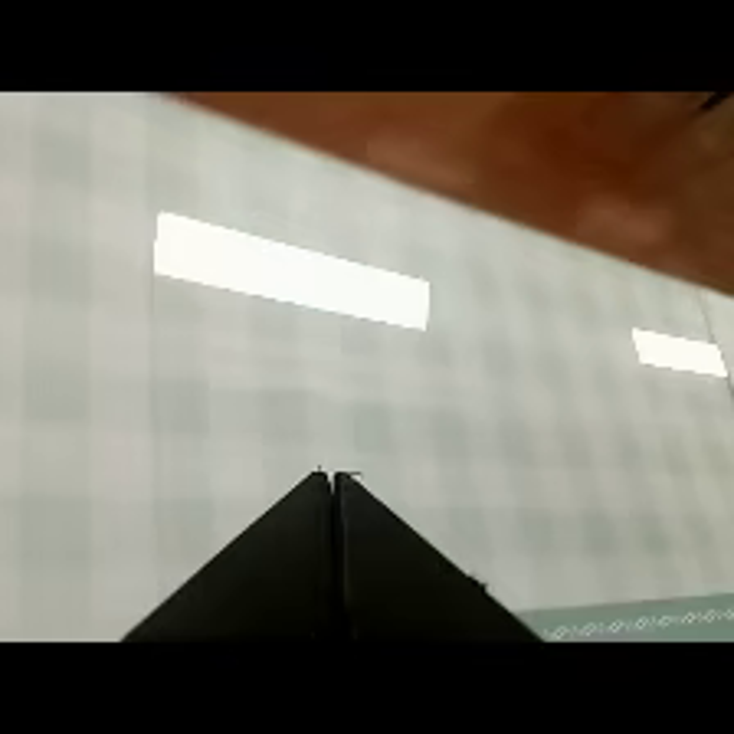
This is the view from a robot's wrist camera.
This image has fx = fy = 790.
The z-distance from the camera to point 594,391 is 77.0 cm.
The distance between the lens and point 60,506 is 43.4 cm.
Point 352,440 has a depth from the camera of 57.0 cm.
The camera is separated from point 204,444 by 50.0 cm.
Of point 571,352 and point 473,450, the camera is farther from point 571,352.
